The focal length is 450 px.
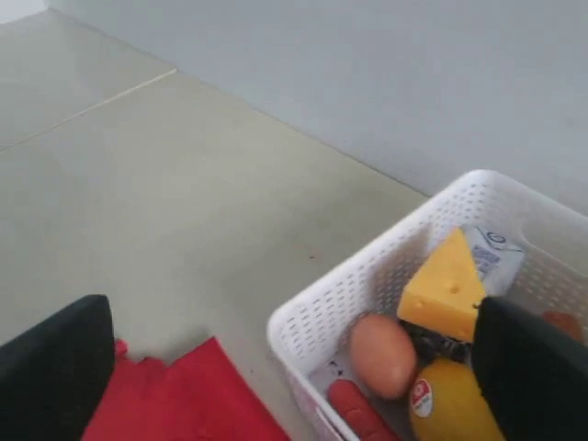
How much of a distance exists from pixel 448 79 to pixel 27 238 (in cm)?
40.9

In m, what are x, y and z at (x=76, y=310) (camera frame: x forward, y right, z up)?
(0.104, -0.049, -0.025)

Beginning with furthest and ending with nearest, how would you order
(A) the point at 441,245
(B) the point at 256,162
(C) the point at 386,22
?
(B) the point at 256,162 → (C) the point at 386,22 → (A) the point at 441,245

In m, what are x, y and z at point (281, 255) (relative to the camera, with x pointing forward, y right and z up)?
(0.405, -0.010, -0.048)

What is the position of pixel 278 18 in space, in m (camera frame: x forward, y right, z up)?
(0.460, -0.014, 0.186)

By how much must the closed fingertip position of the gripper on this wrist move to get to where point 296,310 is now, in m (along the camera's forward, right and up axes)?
(0.143, 0.003, -0.031)

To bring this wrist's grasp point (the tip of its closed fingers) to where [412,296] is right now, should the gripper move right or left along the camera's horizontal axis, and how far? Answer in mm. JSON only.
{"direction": "right", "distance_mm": 72}

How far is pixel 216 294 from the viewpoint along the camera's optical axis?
0.379m

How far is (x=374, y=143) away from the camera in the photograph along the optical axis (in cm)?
46.4

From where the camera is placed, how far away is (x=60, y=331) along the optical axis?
3.74 inches

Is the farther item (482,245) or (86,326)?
(482,245)

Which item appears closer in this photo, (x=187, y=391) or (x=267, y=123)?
(x=187, y=391)

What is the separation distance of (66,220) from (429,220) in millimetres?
347

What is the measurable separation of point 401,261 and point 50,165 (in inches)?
16.18

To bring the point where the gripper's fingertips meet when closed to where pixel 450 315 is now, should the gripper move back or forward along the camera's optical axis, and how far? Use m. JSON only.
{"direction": "forward", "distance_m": 0.147}

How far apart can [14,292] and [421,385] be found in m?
0.340

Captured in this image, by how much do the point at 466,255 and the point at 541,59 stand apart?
14.2 centimetres

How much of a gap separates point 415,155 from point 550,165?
11.9 centimetres

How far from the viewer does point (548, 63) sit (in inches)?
11.93

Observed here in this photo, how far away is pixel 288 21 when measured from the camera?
17.85 inches

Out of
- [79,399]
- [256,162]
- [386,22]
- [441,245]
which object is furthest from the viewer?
[256,162]

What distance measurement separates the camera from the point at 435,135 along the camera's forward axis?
0.402 m

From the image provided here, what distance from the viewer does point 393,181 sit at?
0.468m

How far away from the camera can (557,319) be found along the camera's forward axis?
12.26 inches

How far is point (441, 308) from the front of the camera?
266mm

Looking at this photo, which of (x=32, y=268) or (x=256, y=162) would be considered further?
(x=256, y=162)

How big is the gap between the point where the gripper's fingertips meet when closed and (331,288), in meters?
0.161
